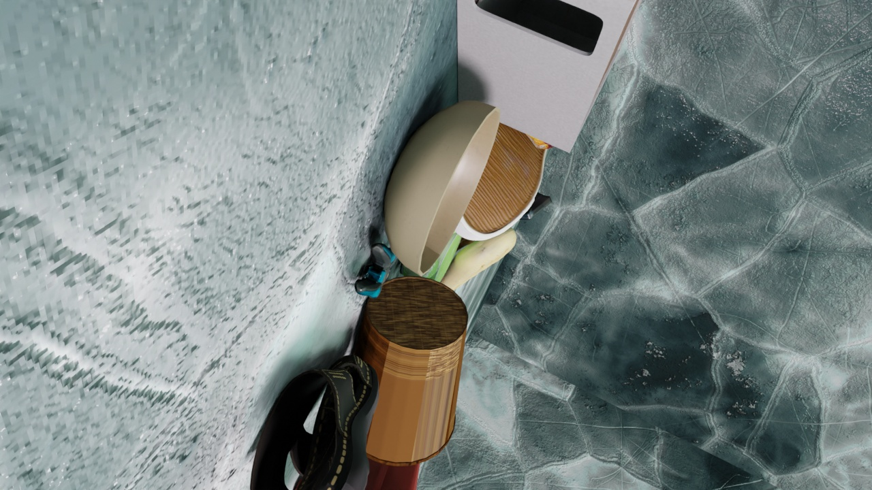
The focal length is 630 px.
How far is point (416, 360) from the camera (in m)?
0.593
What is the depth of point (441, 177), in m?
0.496
